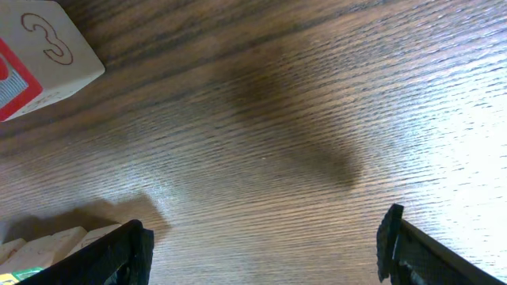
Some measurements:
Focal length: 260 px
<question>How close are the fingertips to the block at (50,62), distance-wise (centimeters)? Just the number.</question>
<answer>9.4</answer>
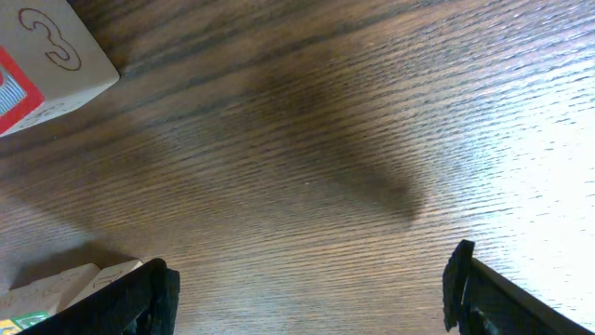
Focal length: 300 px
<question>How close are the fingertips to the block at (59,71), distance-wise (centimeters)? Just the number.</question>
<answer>9.5</answer>
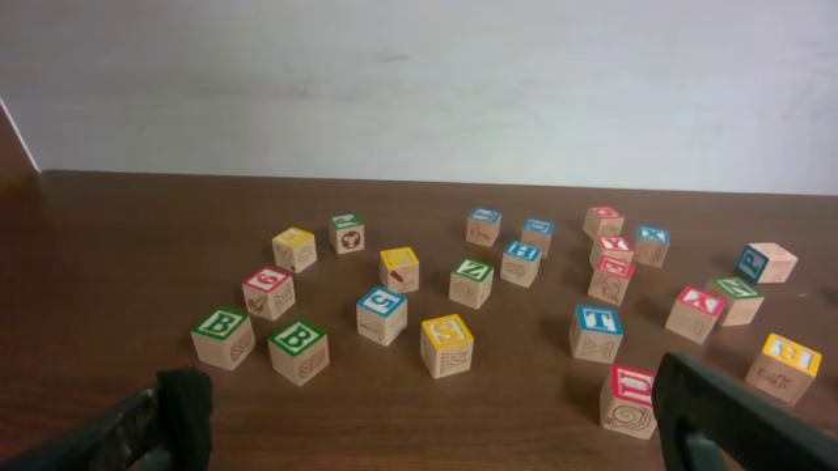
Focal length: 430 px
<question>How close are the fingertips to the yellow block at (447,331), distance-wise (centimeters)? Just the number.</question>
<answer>21.7</answer>
